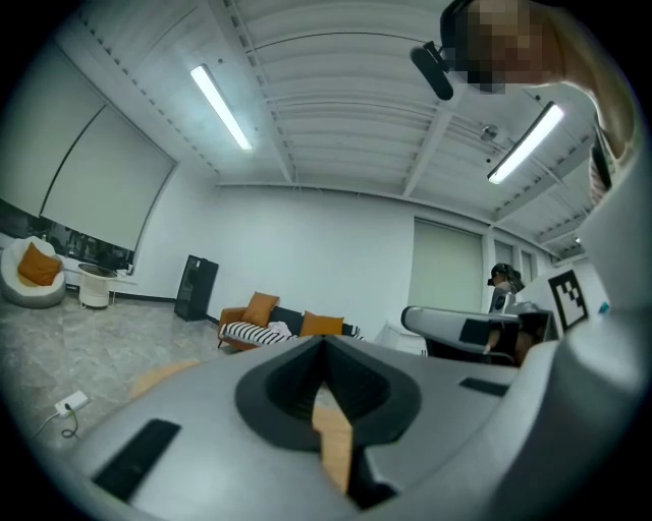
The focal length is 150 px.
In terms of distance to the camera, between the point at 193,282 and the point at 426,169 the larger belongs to the point at 193,282.
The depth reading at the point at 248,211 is 8.5 ft.
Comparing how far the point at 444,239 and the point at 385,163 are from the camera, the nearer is the point at 385,163.
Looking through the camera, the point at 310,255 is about 7.4 ft away.
